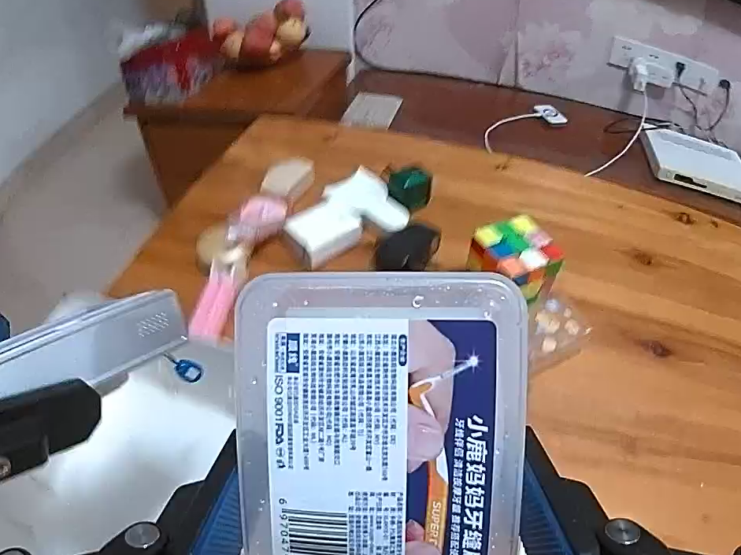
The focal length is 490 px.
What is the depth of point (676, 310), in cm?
39.3
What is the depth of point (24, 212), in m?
1.525
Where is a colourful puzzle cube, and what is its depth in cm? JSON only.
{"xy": [514, 247], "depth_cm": 36.0}
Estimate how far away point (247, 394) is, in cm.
9.3
